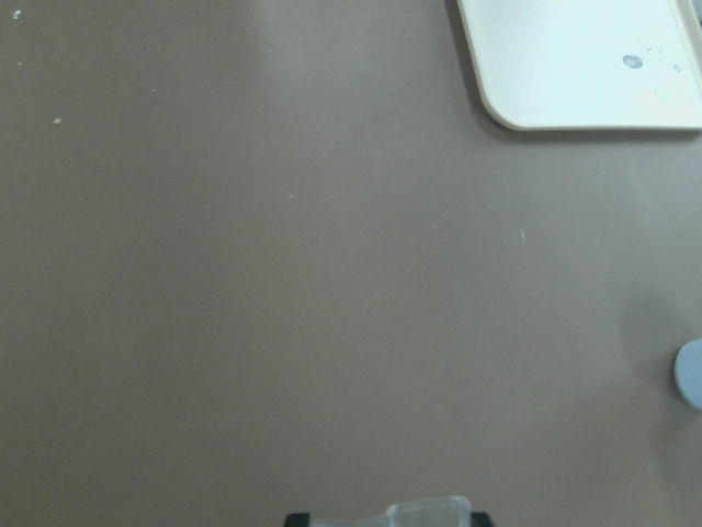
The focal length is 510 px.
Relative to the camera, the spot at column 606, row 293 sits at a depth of 46 cm.
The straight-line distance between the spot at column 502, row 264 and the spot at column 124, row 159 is 30 cm.
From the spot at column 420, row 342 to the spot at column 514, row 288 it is 10 cm.
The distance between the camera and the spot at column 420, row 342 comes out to 38 cm.
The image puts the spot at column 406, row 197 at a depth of 40 cm.
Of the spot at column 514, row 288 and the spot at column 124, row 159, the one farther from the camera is the spot at column 514, row 288.
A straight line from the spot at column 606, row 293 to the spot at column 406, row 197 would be 21 cm long.
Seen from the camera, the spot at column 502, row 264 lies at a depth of 42 cm.
